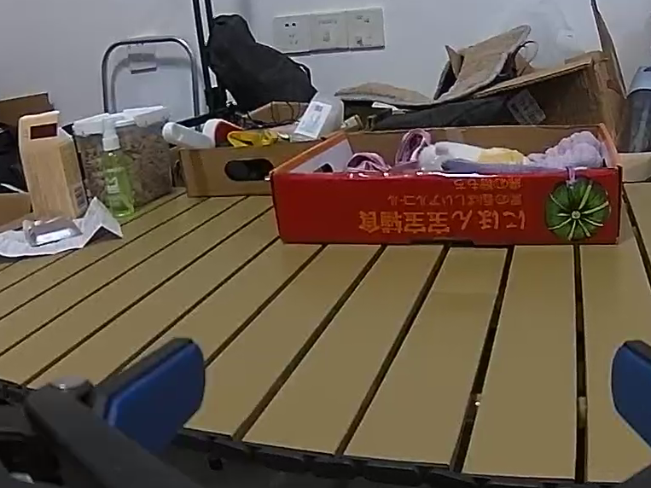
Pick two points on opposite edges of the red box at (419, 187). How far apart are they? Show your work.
Real size ≈ 31.9 cm
Edge pixels: (271, 190), (620, 184)
Size in pixels = sqrt((620 - 271)^2 + (190 - 184)^2) = 349 px
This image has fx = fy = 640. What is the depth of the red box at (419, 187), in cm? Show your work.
Depth = focal length * real size / size in pixels = 640 * 31.9 / 349 = 58.5 cm
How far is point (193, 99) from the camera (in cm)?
145.1
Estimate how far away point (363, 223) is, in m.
0.583
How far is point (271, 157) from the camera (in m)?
0.791
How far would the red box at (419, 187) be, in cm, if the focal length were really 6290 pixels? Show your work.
Depth = focal length * real size / size in pixels = 6290 * 31.9 / 349 = 574.9 cm
